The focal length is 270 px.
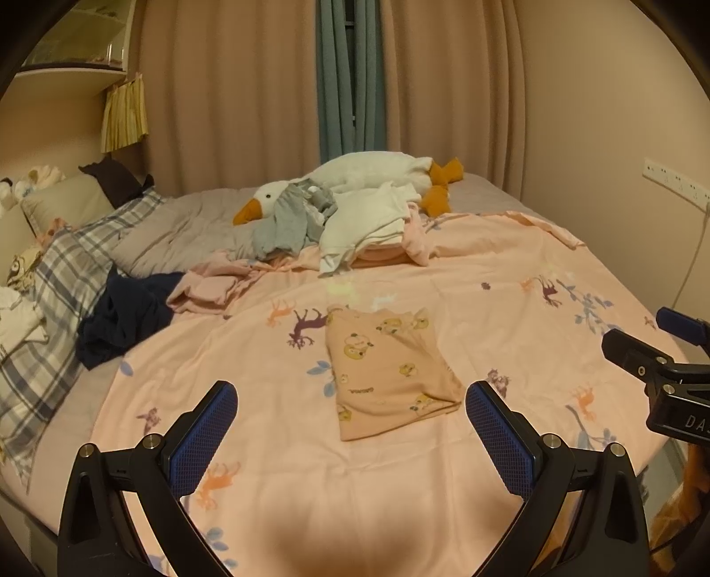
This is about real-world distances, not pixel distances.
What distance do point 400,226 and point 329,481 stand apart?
0.534m

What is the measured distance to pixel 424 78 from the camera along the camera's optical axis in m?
1.029

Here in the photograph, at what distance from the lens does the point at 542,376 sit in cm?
37.5

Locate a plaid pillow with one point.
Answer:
(58, 302)

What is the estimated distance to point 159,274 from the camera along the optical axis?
0.635 meters

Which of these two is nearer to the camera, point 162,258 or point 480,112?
point 162,258

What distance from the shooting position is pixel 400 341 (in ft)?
1.406

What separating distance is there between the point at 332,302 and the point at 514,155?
1.543m

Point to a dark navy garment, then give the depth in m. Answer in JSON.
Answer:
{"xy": [124, 318], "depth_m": 0.420}

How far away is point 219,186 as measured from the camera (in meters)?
1.282

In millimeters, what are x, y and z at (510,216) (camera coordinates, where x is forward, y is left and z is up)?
(791, -529, 300)

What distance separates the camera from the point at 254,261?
2.265 ft

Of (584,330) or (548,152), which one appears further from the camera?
(548,152)

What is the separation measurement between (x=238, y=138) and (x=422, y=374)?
4.694ft

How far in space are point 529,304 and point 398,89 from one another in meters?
1.219

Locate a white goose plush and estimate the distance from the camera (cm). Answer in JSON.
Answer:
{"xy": [364, 173], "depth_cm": 88.7}

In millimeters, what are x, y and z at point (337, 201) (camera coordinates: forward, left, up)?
(743, 53, 295)

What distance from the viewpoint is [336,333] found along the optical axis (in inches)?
17.22

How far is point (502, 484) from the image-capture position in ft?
0.807

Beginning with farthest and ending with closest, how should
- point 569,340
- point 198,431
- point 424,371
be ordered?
point 569,340 → point 424,371 → point 198,431

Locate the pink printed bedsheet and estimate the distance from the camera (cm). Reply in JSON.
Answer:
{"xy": [275, 369], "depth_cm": 43.5}
